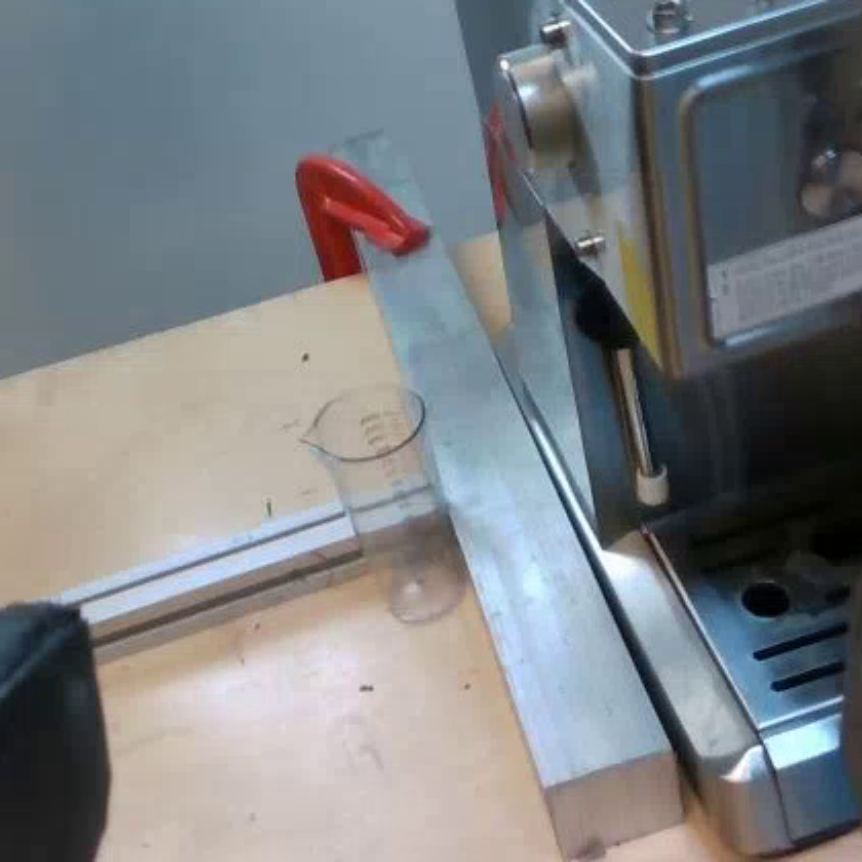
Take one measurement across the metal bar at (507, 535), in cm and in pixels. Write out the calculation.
Actual size ≈ 4.9 cm
Opposite edges: (462, 551), (565, 516)
Apparent size = √((565 - 462)² + (551 - 516)²) = 109 px
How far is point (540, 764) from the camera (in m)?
0.470
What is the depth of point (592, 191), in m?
0.377
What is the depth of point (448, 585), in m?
0.595
